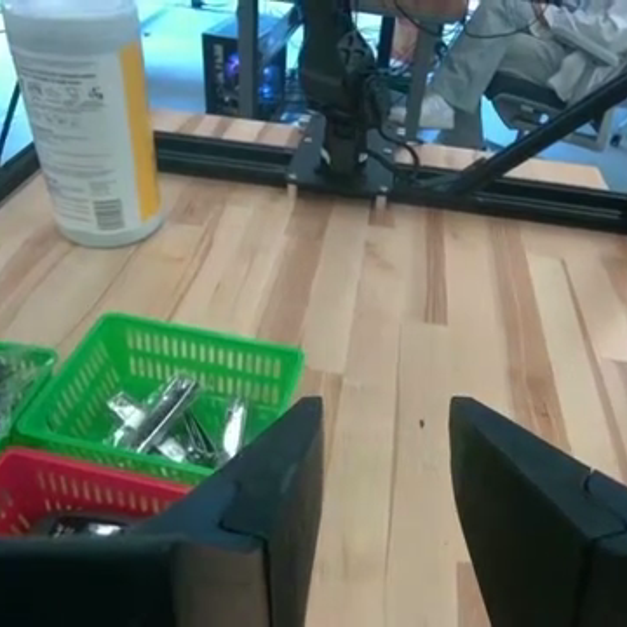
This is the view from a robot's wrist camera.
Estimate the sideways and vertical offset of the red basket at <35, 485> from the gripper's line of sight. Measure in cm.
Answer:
It needs 18.8 cm left and 14.5 cm down.
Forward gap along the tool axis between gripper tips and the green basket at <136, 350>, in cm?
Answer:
The green basket at <136, 350> is 28.7 cm ahead.
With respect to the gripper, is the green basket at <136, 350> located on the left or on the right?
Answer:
left
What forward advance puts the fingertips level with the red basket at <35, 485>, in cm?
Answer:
Something like 17.4 cm.
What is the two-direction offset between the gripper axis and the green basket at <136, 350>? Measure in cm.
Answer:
The gripper should go 16.4 cm left and 10.9 cm down.
